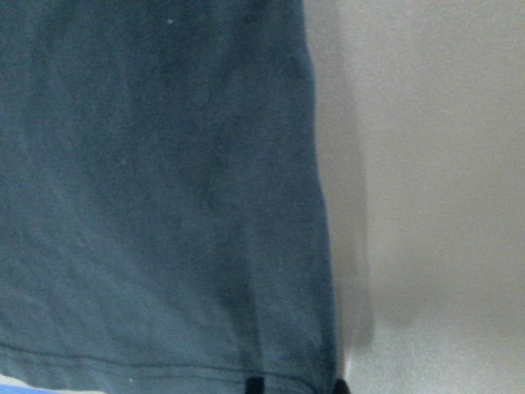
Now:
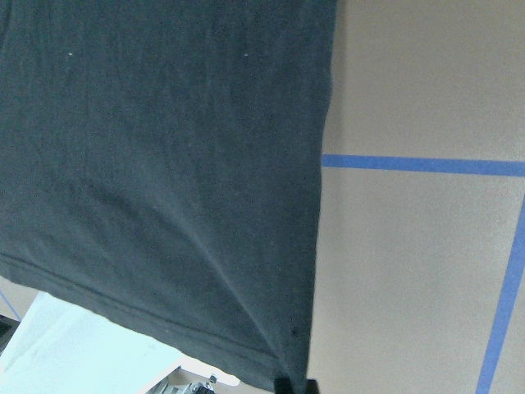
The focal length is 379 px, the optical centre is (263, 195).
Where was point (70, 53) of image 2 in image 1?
out of view
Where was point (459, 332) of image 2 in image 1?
out of view
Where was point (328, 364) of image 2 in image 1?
out of view
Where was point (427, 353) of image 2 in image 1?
out of view
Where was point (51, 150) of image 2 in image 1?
out of view
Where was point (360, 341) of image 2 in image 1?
out of view
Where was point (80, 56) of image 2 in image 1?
out of view
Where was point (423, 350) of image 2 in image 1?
out of view
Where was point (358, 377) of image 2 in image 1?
out of view
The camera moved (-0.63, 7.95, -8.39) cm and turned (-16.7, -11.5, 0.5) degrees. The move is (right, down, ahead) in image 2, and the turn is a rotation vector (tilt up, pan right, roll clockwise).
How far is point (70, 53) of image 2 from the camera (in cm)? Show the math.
Match in image 1: out of view, so can't triangulate
Estimated depth ~ 29.6 cm
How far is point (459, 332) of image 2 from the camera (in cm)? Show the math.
Match in image 1: out of view, so can't triangulate
Estimated depth ~ 31.1 cm
